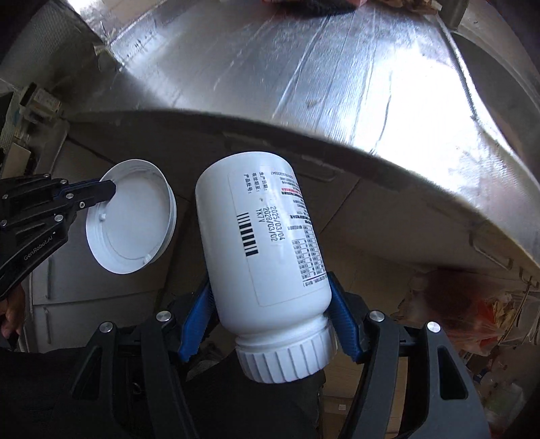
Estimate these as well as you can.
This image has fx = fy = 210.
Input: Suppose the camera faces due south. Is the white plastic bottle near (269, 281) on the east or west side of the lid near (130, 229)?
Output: West
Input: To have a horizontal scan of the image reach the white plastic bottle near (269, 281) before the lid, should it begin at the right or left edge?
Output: Right
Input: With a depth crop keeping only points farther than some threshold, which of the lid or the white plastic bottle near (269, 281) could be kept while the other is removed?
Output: The lid
